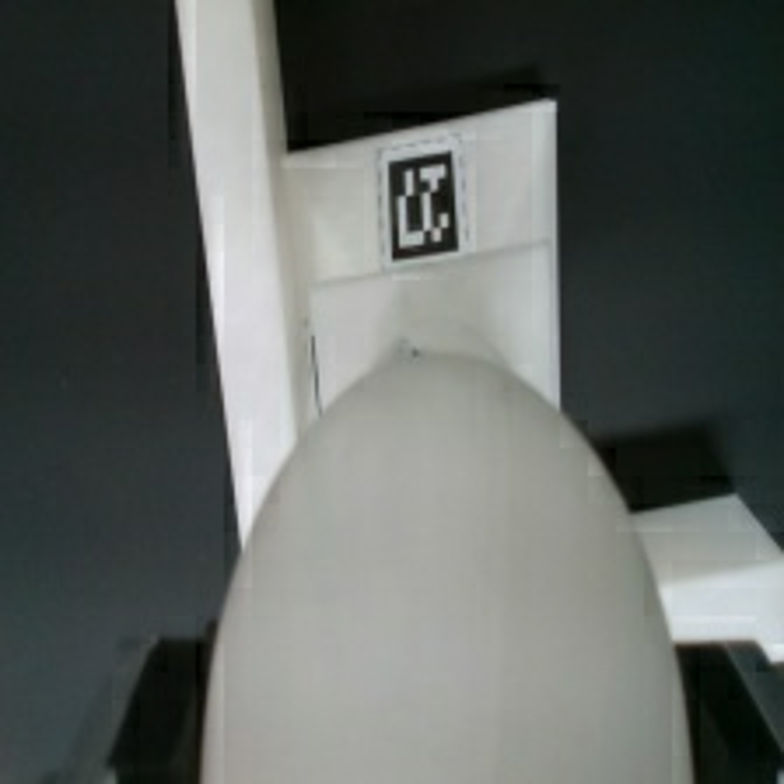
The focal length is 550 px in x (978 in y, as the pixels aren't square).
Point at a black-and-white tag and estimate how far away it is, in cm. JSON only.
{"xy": [421, 187], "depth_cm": 17.0}
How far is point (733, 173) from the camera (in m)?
0.184
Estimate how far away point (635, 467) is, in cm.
20.1
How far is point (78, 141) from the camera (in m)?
0.183
